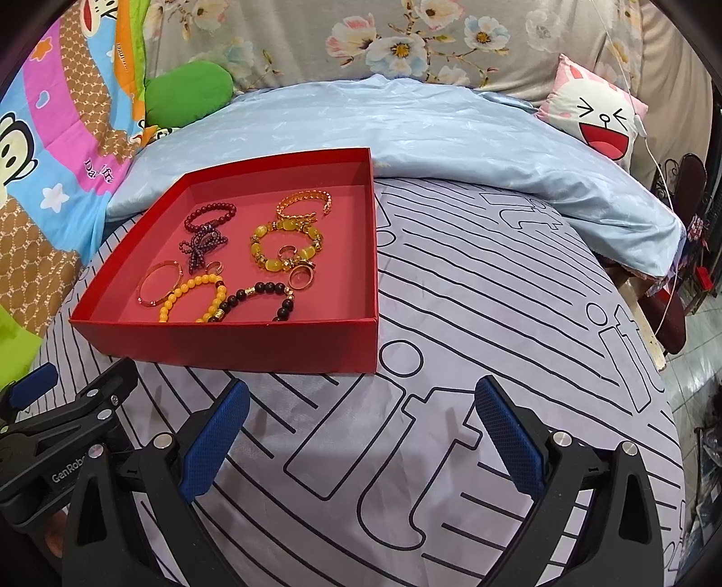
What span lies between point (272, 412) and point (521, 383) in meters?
0.148

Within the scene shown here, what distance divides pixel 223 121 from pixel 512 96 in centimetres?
98.6

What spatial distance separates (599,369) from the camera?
0.143 metres

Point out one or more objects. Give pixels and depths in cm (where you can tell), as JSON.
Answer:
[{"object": "gold chain bracelet", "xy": [304, 203]}, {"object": "black bead bracelet", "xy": [261, 300]}, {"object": "chunky yellow stone bracelet", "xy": [286, 251]}, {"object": "shallow red tray", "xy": [253, 345], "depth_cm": 13.3}, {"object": "yellow bead bracelet", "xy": [194, 294]}, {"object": "light blue quilt", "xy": [429, 131], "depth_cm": 37.8}]

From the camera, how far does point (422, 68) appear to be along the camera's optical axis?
0.736 metres

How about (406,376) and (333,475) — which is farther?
(406,376)

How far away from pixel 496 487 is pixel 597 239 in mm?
405

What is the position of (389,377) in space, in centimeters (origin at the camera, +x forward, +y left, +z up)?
(15.6, -1.6, -4.2)

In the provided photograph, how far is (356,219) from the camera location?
0.850 ft

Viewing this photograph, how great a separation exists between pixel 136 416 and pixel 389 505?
6.75 inches

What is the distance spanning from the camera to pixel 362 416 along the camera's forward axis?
141 millimetres

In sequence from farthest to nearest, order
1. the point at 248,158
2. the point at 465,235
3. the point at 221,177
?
1. the point at 248,158
2. the point at 221,177
3. the point at 465,235

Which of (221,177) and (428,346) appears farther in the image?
(221,177)

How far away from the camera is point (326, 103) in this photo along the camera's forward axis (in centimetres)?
56.7

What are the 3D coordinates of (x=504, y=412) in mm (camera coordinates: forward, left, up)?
(81, -48, -37)

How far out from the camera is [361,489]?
11.6 centimetres

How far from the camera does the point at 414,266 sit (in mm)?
214

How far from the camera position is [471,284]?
20.0 cm
